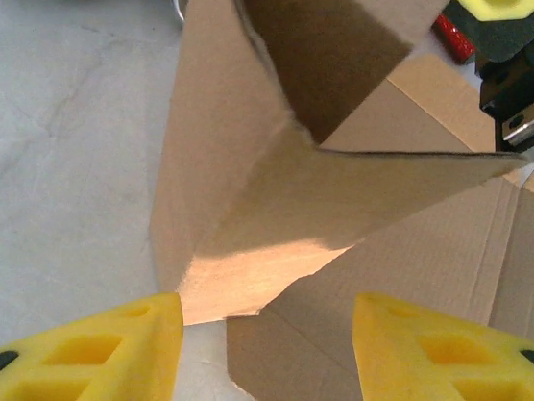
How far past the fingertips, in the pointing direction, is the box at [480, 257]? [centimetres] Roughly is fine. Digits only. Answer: 12
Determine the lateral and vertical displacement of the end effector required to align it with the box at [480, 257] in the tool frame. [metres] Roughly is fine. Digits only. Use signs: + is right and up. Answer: [+0.14, -0.08]
